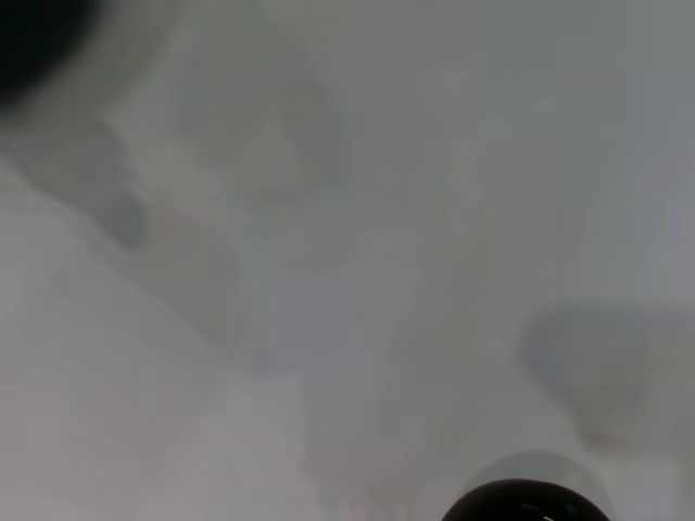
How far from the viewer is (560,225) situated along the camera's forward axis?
0.232 m

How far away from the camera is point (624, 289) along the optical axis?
0.228 m

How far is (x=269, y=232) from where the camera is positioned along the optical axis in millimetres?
224

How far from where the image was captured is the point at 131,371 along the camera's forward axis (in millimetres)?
210

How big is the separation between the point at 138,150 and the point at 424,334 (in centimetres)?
11.6

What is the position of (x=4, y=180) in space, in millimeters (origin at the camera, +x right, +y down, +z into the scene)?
(-117, -27, 222)

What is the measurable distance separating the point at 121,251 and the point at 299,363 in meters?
0.070

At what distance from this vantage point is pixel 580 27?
0.828 ft

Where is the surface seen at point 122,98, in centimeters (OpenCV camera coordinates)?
(-8.1, -5.7, 23.2)

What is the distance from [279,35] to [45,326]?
0.129 metres

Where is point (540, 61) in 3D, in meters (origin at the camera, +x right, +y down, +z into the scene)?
(0.069, -0.075, 0.248)

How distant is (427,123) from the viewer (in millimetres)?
238

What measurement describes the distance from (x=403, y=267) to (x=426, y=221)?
0.73 inches

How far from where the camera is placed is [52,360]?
0.209 metres

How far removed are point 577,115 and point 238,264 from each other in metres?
0.135

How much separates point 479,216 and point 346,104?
62 mm

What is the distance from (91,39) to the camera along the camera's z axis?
0.236m

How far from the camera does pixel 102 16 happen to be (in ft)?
0.784
